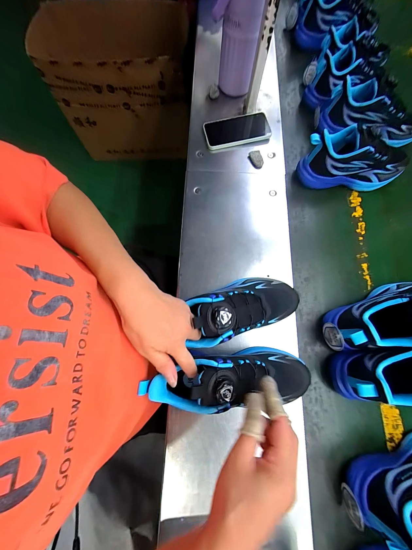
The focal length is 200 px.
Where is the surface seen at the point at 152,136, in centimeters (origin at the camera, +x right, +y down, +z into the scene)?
(-31.9, -83.1, 119.4)

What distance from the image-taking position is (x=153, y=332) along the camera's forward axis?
23.2 cm

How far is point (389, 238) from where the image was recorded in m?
0.468

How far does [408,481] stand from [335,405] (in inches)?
4.48

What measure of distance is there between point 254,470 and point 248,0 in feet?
2.365

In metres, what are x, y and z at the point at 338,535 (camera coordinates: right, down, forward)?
(0.222, 0.436, 0.334)

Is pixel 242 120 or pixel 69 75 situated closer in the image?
pixel 242 120

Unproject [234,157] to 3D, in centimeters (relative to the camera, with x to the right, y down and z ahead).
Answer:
(7.1, -28.8, 49.1)

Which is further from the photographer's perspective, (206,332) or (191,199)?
(191,199)

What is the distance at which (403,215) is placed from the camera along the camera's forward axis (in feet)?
1.543

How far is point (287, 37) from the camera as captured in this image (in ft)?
2.158

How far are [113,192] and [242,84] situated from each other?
1173 millimetres

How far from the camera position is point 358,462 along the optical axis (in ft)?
1.130

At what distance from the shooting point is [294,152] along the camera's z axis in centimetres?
52.4

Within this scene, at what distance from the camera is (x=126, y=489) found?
0.673 meters

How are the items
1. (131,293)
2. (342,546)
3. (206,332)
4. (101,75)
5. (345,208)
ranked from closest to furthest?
(131,293) < (206,332) < (342,546) < (345,208) < (101,75)

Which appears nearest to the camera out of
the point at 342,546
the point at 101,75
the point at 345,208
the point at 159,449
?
the point at 342,546

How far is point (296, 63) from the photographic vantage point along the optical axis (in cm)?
61.1

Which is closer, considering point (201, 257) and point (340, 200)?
point (201, 257)

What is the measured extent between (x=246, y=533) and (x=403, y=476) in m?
0.318

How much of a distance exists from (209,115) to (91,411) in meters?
0.635

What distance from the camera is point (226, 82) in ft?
1.684

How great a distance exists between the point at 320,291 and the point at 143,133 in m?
1.301
